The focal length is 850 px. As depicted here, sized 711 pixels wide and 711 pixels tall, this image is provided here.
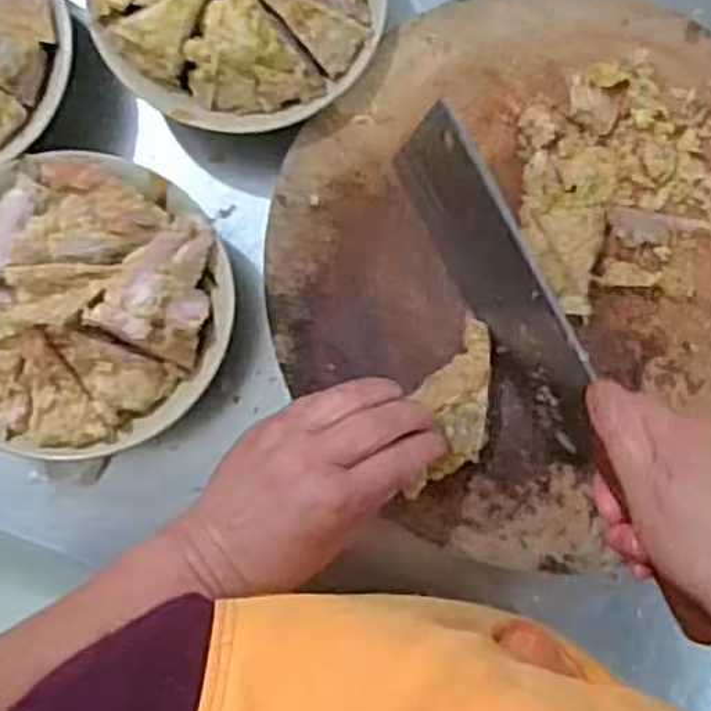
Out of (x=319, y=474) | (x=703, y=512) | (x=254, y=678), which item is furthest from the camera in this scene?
(x=319, y=474)

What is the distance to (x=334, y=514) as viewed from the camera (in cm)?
40.1

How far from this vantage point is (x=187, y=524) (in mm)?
427

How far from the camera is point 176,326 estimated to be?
46.1 centimetres

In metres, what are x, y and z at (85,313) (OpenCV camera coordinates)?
(-0.129, -0.021, 0.444)

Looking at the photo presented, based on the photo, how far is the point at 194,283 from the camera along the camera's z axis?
0.489 meters

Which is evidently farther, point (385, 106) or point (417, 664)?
point (385, 106)

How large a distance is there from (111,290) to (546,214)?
235mm

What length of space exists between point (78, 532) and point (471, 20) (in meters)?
0.383

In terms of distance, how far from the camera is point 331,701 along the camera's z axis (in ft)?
0.811

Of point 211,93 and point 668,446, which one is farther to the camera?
point 211,93

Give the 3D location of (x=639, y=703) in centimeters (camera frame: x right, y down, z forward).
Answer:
(9.3, 11.4, 27.1)

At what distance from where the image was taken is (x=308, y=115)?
49.1cm

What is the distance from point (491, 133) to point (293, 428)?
215 mm

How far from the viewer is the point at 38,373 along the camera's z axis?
457 mm

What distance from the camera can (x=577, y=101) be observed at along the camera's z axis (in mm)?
473

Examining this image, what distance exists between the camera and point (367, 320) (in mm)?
486

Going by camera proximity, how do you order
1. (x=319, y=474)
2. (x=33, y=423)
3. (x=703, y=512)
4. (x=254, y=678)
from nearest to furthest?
(x=254, y=678), (x=703, y=512), (x=319, y=474), (x=33, y=423)

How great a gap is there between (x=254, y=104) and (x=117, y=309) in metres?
0.137

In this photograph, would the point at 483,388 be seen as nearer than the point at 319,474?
No

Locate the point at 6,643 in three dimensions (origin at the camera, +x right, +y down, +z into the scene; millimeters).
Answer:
(-144, 121, 392)

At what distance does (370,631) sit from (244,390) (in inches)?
11.32

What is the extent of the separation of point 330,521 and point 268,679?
149mm
